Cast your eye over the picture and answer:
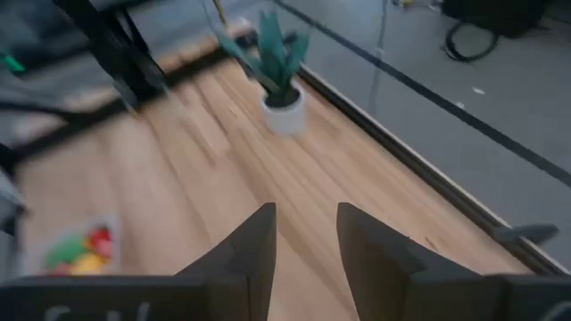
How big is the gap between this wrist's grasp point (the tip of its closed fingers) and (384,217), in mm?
449

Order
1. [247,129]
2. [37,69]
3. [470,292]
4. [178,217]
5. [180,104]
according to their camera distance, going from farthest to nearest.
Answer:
[37,69] > [180,104] > [247,129] > [178,217] > [470,292]

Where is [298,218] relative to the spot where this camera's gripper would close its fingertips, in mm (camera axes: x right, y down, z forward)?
(17, 86, 428)

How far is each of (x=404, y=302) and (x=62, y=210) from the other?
757 millimetres

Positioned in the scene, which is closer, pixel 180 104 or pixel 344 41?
pixel 180 104

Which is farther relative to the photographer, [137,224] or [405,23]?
[405,23]

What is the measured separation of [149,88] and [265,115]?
375 mm

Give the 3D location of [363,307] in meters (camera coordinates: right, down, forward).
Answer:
(0.022, 0.041, 0.081)

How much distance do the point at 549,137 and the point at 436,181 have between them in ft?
5.286

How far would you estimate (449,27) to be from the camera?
7.516 feet

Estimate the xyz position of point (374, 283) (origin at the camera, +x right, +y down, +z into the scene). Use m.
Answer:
(0.023, 0.031, 0.075)

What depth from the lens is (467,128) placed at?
1.705m

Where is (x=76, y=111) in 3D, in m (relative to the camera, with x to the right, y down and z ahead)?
(-0.542, -0.135, 0.750)

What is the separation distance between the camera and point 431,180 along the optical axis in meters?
0.535

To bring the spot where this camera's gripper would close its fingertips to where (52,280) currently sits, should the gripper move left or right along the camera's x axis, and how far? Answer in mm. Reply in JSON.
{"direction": "left", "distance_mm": 38}

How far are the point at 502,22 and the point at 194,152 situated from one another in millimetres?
2516

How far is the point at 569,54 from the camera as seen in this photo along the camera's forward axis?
1.930m

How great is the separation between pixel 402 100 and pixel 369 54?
542 mm

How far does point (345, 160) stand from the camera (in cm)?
59.8

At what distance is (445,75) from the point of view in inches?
78.32

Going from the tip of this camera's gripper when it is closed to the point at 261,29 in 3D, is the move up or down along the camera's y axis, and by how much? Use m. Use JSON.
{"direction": "up", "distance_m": 0.253}

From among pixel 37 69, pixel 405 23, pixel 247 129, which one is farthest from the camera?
pixel 405 23

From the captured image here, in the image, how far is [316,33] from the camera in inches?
98.86

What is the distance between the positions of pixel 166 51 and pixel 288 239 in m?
0.745

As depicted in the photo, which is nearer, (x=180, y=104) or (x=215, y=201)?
(x=215, y=201)

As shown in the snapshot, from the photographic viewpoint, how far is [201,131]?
705 mm

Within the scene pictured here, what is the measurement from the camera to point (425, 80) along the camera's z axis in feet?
6.511
